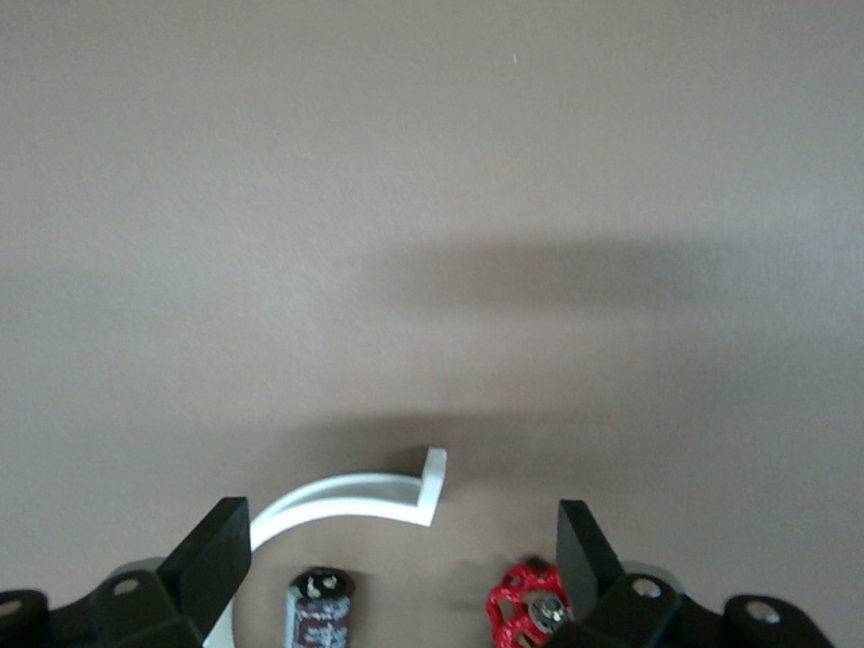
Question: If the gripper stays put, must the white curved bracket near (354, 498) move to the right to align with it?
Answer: yes

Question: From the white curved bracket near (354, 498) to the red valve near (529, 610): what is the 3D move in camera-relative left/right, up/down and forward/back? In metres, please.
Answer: 0.074 m to the right, 0.046 m down, 0.004 m back

